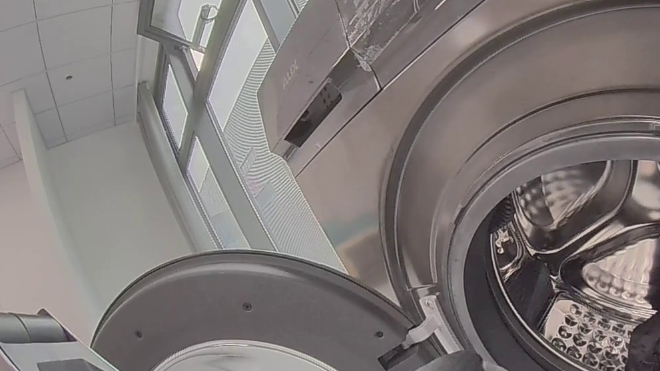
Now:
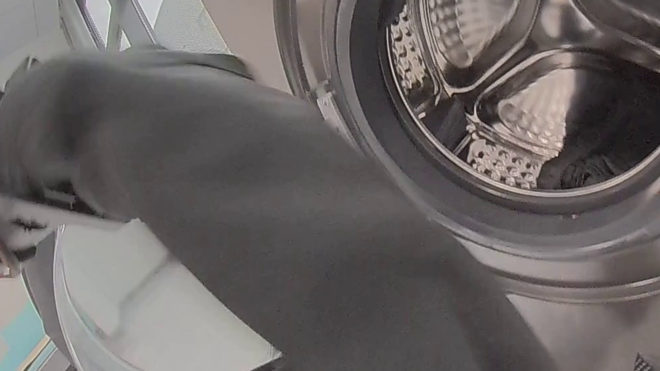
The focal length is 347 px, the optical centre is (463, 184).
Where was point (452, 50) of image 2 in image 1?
[537, 217]
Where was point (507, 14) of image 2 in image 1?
[595, 186]
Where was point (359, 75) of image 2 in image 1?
[469, 286]
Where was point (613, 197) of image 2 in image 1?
out of view
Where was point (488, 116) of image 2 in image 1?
[574, 279]
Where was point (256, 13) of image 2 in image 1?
[358, 213]
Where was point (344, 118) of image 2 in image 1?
[450, 325]
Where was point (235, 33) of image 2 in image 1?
[331, 222]
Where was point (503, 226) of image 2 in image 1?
out of view
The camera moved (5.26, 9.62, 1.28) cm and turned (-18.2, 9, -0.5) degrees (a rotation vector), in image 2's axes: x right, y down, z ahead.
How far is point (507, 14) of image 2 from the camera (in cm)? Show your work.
In image 1: (595, 186)
Lens distortion: too large to triangulate
Depth ≈ 48.9 cm
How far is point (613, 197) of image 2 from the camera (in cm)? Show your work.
In image 1: out of view, so can't triangulate
Depth ≈ 32.7 cm
